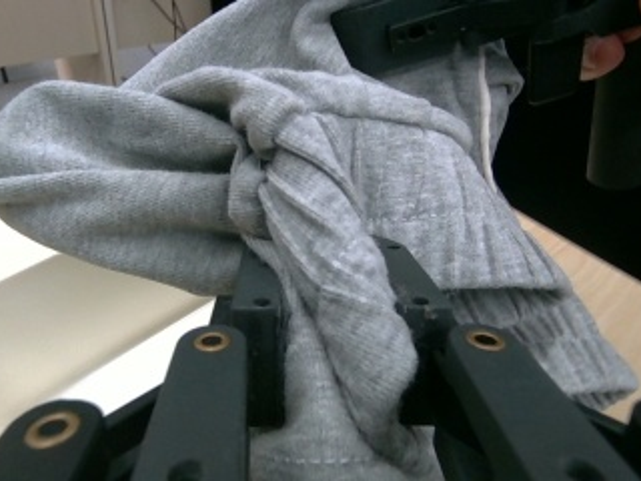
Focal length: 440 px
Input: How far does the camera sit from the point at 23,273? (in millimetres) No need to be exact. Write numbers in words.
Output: Two hundred fifteen millimetres.
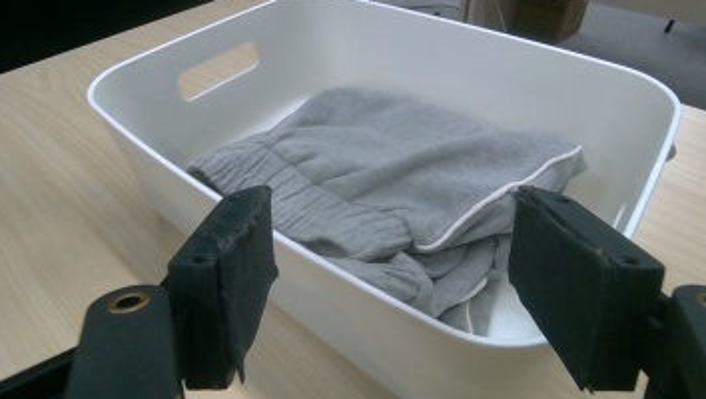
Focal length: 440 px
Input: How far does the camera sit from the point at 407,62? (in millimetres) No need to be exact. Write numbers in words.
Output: Three hundred twenty-seven millimetres.
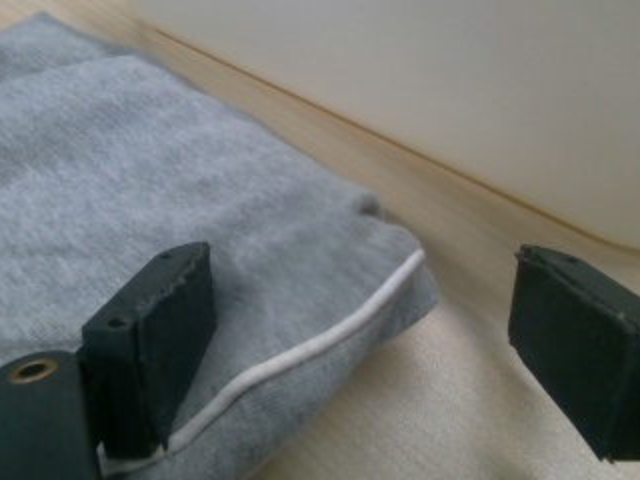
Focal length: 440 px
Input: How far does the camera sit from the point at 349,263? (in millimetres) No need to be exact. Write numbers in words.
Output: One hundred one millimetres.
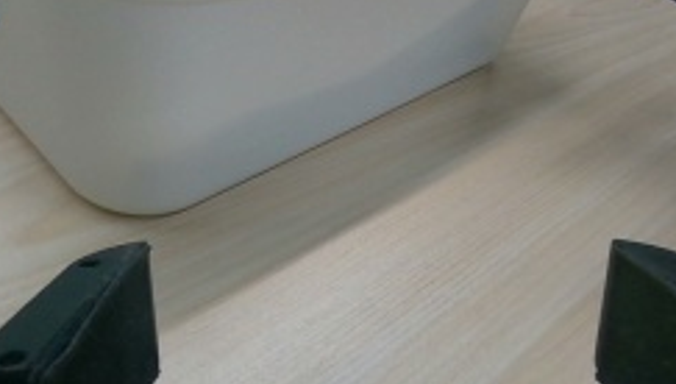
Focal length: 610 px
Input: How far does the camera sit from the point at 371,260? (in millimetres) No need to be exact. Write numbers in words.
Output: Two hundred twenty-nine millimetres.
